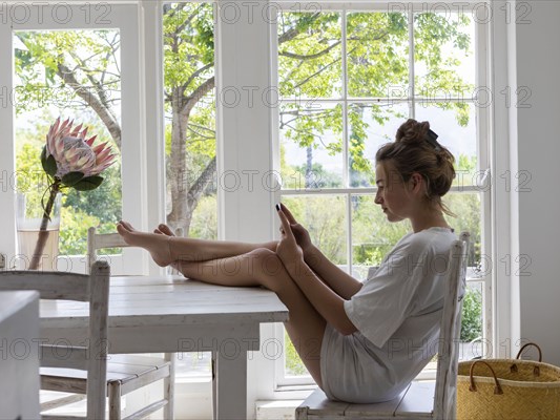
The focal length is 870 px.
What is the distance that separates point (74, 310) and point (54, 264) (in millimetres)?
683

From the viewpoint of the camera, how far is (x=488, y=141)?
4.04 metres

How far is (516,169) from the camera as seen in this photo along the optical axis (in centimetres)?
390

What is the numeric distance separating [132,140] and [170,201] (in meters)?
0.33

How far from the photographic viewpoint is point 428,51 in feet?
13.2

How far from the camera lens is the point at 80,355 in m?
1.99

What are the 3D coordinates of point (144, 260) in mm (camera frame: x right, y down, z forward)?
(-615, 231, 3926)

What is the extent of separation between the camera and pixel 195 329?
2262mm

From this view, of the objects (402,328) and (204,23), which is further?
(204,23)

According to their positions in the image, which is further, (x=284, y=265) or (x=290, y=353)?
(x=290, y=353)

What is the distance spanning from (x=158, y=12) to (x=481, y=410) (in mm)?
2207

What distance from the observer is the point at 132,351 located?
7.45 feet

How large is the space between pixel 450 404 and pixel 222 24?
83.9 inches

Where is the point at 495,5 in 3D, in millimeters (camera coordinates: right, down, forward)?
(993, -942, 3986)

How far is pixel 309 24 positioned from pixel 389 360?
1.96m

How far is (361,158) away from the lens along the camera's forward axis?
4.00 meters

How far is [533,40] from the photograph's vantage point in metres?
3.89

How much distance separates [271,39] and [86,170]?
4.62 ft

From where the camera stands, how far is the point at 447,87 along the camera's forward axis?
403 centimetres

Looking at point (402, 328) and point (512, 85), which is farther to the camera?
point (512, 85)

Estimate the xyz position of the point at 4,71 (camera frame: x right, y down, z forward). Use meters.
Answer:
(-1.24, -0.62, 3.89)
